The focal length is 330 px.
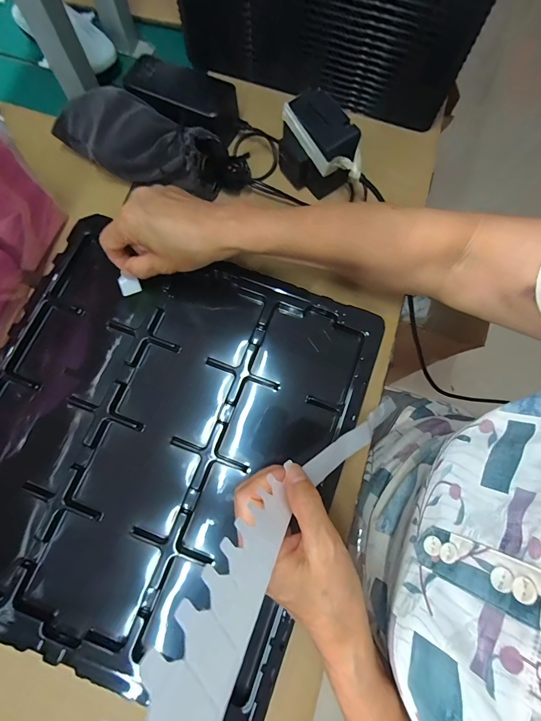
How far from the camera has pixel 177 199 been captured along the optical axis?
29.4cm

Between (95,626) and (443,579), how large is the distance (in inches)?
10.96

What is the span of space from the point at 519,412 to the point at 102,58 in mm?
607

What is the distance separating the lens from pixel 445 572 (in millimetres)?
220

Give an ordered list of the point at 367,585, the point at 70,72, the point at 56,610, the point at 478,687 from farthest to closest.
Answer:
1. the point at 70,72
2. the point at 367,585
3. the point at 56,610
4. the point at 478,687

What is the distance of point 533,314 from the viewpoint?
256 mm

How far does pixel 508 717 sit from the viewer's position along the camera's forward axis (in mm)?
159

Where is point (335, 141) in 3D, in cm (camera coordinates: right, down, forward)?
(6.6, -21.9, 33.5)

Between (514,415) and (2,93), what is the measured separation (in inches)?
27.18

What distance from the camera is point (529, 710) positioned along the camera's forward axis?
154 mm

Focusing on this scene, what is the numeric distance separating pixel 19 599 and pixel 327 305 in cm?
36.9

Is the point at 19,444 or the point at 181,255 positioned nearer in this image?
the point at 181,255

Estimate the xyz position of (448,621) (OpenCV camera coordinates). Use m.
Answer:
(0.108, 0.159, 0.203)

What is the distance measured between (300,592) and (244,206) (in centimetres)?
30.0

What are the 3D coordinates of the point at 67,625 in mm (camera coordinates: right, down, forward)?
(-166, 216, 273)

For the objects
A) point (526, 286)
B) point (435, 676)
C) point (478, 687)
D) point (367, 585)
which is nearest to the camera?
point (478, 687)

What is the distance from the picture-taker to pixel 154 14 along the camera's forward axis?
0.54 meters

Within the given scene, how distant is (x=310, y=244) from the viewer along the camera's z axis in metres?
0.29

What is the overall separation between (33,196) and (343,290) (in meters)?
0.33

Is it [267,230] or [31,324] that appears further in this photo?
[31,324]

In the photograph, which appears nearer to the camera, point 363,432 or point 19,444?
point 363,432

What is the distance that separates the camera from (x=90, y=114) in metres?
0.37

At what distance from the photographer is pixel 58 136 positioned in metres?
0.39
